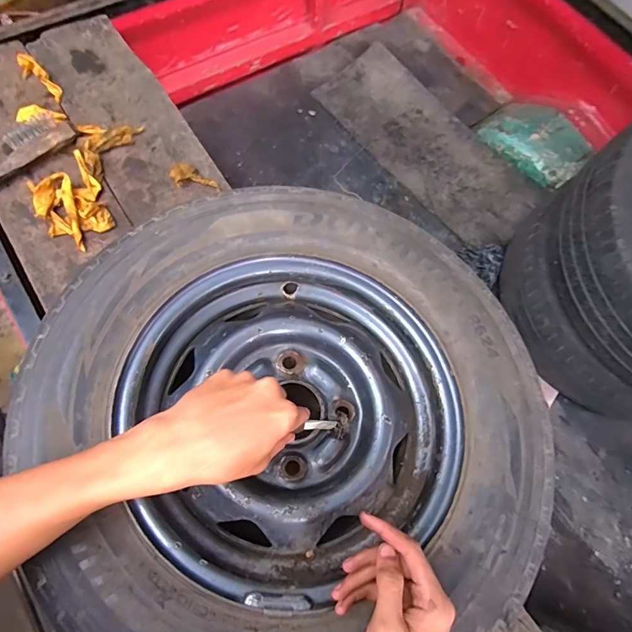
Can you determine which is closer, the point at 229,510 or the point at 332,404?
the point at 229,510

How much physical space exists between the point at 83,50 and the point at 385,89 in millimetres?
803

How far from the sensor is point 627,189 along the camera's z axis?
0.692 m

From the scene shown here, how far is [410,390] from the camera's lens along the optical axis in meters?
0.476

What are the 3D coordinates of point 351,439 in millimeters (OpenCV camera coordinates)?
(37, 137, 431)

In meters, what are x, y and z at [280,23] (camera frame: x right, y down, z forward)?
(-0.110, -0.814, 1.199)

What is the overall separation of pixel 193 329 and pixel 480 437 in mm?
334

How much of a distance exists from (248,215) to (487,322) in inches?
11.71

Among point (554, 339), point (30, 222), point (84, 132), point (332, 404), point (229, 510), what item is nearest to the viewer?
point (229, 510)

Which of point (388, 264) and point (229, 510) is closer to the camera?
point (229, 510)

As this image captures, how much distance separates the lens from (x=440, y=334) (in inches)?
18.30

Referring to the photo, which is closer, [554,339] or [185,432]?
[185,432]

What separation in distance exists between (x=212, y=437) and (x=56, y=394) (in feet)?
0.662

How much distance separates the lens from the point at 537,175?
1134mm

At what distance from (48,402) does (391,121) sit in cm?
114.2

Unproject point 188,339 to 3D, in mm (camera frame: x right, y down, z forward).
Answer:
(-151, 29, 457)

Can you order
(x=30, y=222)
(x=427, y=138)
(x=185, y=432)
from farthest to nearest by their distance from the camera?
(x=427, y=138) > (x=30, y=222) > (x=185, y=432)

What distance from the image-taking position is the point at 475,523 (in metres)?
0.385

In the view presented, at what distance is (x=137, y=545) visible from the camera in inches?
12.97

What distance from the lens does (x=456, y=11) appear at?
135.3cm

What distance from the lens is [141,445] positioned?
0.260 meters

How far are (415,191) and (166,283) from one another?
2.811ft

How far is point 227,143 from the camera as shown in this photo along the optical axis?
109.7 centimetres
